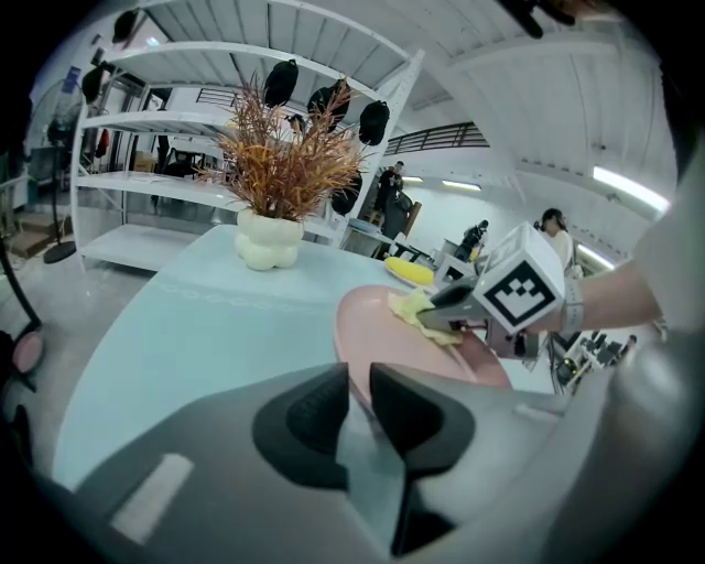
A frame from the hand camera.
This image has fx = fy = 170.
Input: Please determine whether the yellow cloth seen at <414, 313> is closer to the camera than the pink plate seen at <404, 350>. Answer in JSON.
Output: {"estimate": false}
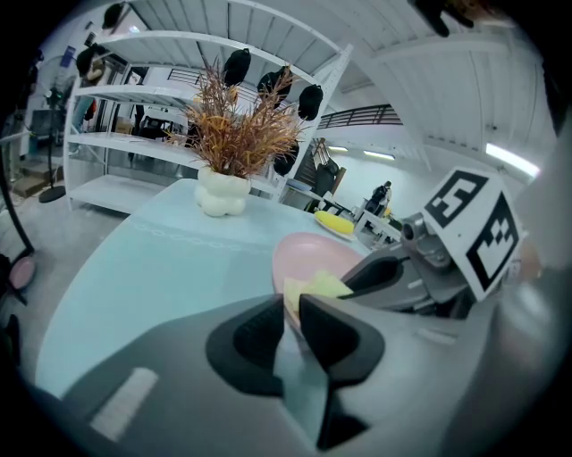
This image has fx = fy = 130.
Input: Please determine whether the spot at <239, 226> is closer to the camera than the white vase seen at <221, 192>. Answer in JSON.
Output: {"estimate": false}
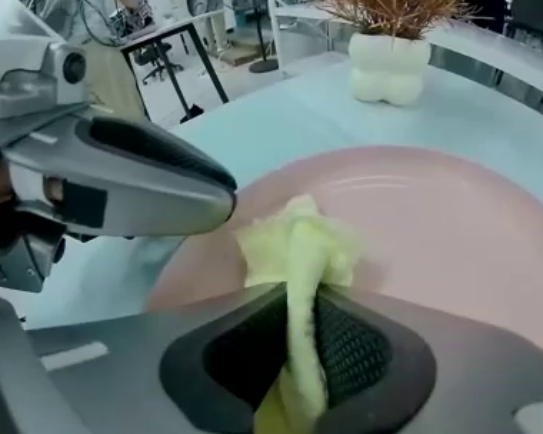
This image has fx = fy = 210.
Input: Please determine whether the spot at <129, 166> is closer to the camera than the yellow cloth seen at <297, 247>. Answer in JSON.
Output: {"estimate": true}
